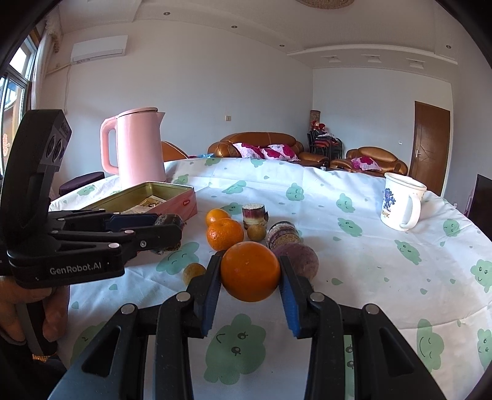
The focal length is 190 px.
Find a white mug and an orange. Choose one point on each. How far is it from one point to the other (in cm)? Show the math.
White mug: pixel (403, 192), depth ≈ 25.2 cm
Orange: pixel (250, 268), depth ≈ 9.5 cm
Difference in the image plane ≈ 28.6 cm
Depth difference = 25.2 − 9.5 = 15.7 cm
Distance = √(difference in the image plane² + depth difference²) = √(28.6² + 15.7²) = 32.6 cm
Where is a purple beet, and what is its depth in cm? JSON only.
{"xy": [304, 261], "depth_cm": 15.8}
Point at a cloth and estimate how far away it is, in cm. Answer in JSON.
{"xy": [301, 196], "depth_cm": 42.3}
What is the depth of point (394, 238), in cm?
25.4
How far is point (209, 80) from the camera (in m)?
2.38
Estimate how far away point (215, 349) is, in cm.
11.6
